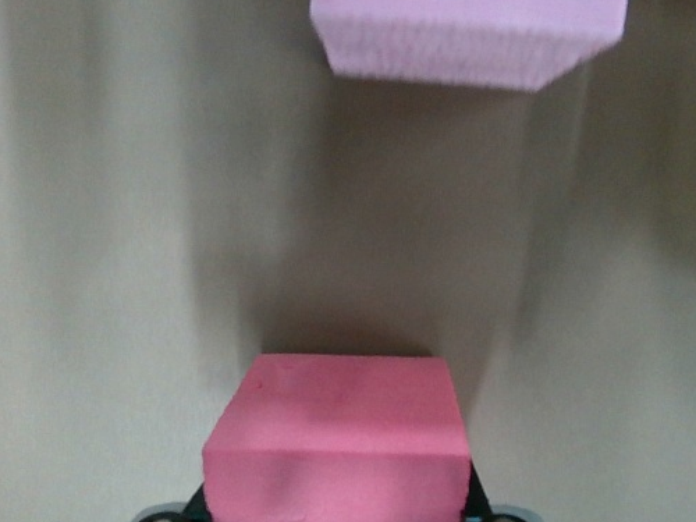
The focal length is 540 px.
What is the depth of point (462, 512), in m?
0.123
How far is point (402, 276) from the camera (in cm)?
16.9
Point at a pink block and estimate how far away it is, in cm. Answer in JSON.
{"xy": [337, 455], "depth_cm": 11.5}
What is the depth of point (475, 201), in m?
0.164
